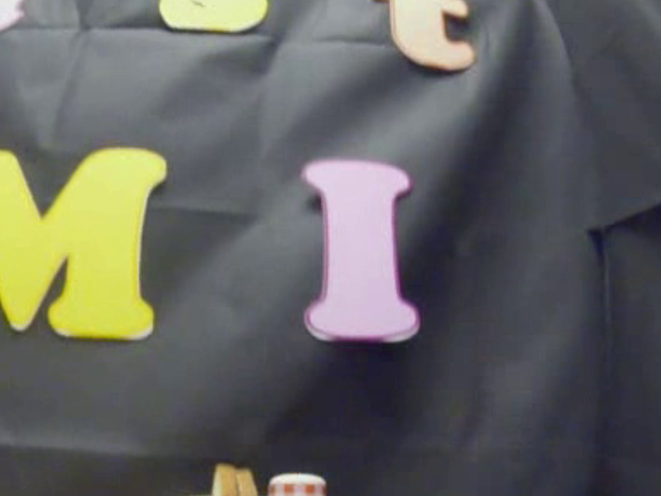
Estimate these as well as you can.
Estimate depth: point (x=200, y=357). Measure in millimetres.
About 719mm
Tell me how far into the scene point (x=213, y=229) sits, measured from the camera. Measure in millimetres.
About 788mm
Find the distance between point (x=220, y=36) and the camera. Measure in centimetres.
About 89.2cm
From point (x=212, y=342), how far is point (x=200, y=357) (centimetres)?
About 2.9cm
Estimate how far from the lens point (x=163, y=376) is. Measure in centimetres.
About 70.0cm
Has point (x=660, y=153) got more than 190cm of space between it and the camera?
Nope
